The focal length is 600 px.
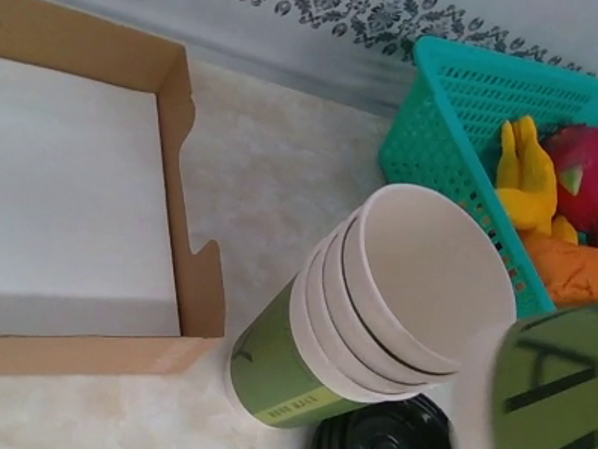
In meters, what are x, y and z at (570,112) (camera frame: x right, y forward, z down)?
(0.296, 0.662, -0.121)

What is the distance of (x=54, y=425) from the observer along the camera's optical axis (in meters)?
0.29

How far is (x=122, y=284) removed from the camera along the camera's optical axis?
336mm

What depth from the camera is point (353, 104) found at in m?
0.62

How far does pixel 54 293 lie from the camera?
0.31 metres

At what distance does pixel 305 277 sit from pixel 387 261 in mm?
56

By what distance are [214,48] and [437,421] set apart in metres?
0.36

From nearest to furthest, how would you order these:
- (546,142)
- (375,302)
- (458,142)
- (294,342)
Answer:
(375,302), (294,342), (458,142), (546,142)

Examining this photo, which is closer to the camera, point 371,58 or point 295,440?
point 295,440

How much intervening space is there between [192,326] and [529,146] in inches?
16.24

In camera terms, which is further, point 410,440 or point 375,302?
point 410,440

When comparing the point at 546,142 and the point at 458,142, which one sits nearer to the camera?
the point at 458,142

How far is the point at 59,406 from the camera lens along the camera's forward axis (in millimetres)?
292

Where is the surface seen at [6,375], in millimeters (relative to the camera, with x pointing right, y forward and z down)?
(-146, 285, 75)

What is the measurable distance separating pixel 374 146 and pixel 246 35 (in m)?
0.15

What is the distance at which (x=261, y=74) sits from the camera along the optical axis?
1.786 feet

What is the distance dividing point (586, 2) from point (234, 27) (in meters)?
0.33

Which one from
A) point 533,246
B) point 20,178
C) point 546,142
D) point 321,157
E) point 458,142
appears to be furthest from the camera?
point 546,142

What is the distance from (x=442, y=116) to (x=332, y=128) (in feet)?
0.40

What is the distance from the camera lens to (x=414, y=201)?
0.918 feet

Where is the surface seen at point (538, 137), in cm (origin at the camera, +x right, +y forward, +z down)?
(26.4, 66.7, -9.4)

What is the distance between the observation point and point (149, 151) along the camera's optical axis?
0.40 m

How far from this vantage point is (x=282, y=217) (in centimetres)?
44.6
